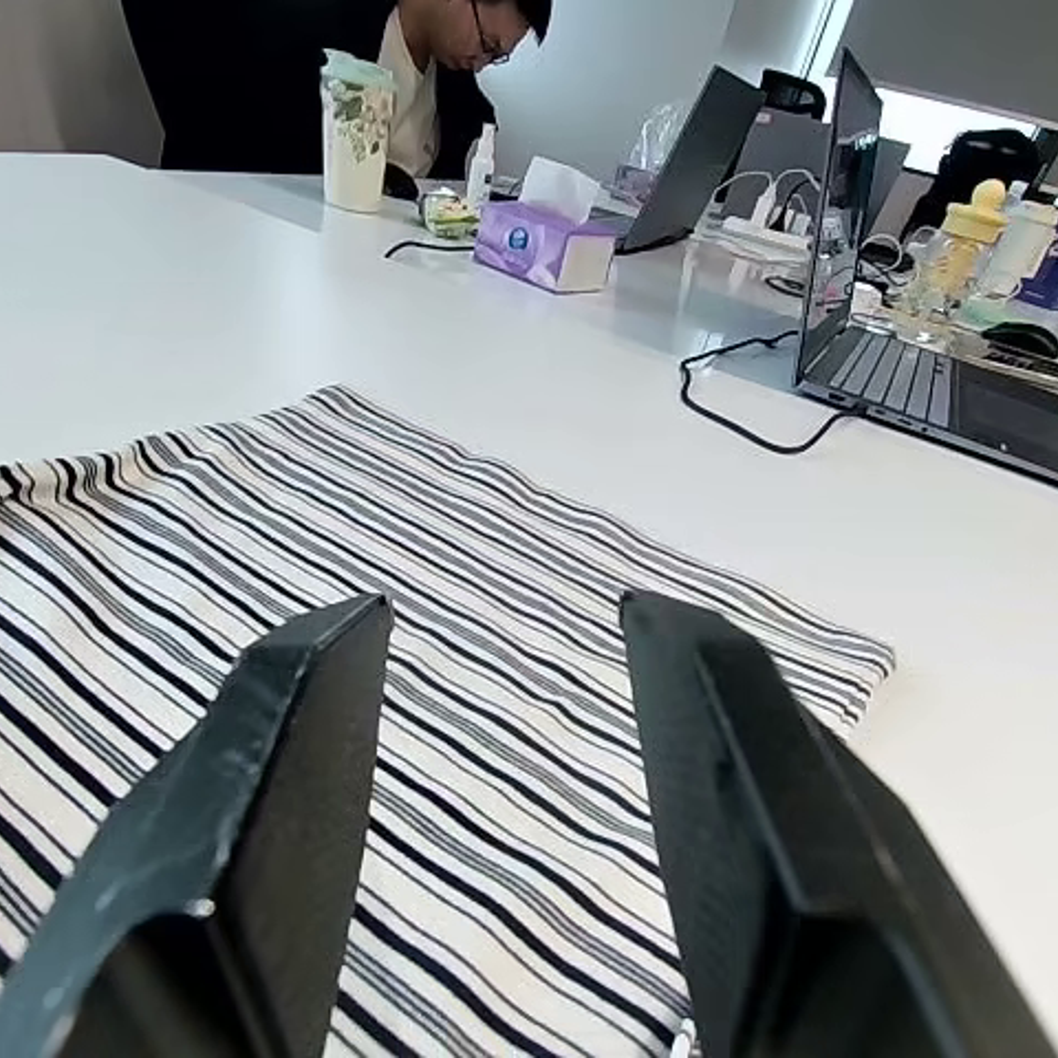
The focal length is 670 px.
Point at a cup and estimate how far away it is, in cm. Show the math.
Position in the image: (358, 89)
Endpoints: (322, 132), (386, 132)
Size in pixels = 386 - 322 = 64 px
Real size: about 7.3 cm
Distance = focal length * real size / size in pixels = 670 * 7.3 / 64 = 76.4 cm
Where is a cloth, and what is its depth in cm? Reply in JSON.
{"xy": [65, 640], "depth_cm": 21.6}
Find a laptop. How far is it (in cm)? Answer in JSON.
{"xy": [931, 395], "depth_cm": 60.4}
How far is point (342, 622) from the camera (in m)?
0.085
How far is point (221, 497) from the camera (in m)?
0.294
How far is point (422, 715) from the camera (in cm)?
22.1
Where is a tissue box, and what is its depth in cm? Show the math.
Position in the image: (530, 243)
Endpoints: (480, 230), (609, 267)
Size in pixels = sqrt((609 - 480)^2 + (267 - 230)^2) = 134 px
Real size: about 14.6 cm
Distance = focal length * real size / size in pixels = 670 * 14.6 / 134 = 73.0 cm
